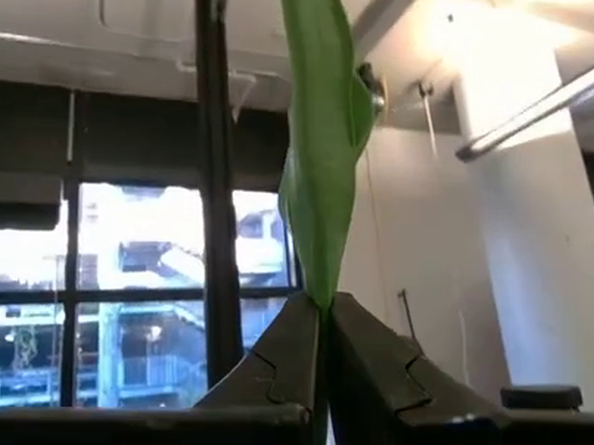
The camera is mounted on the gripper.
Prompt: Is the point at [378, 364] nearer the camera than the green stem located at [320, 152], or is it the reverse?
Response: Out of the point at [378, 364] and the green stem located at [320, 152], closest to the camera is the point at [378, 364].

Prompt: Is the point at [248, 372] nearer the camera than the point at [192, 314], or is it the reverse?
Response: Out of the point at [248, 372] and the point at [192, 314], closest to the camera is the point at [248, 372].

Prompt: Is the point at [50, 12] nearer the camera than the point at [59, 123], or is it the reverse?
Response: Out of the point at [50, 12] and the point at [59, 123], closest to the camera is the point at [50, 12].

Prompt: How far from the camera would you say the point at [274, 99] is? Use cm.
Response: The camera is separated from the point at [274, 99] by 357 centimeters.

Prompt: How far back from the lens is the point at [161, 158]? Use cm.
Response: The distance from the camera to the point at [161, 158] is 330 centimeters.

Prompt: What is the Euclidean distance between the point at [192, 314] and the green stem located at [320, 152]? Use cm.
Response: The 3D distance between the point at [192, 314] and the green stem located at [320, 152] comes to 329 centimeters.

